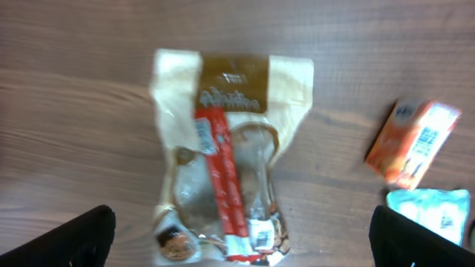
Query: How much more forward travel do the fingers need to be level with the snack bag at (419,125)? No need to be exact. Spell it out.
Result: eleven centimetres
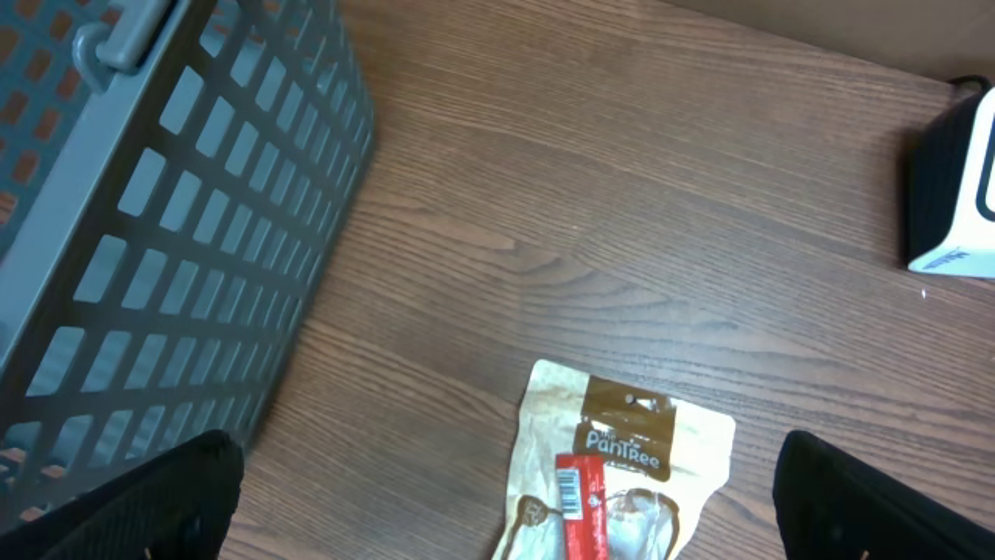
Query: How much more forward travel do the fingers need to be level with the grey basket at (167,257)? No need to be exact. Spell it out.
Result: thirteen centimetres
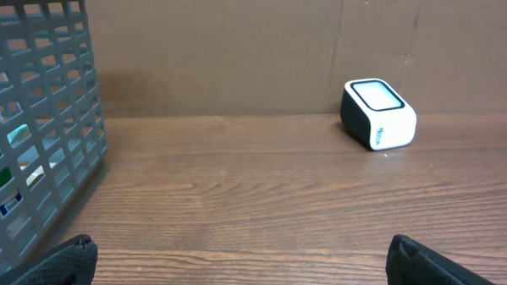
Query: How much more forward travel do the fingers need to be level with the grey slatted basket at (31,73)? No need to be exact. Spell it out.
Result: nineteen centimetres
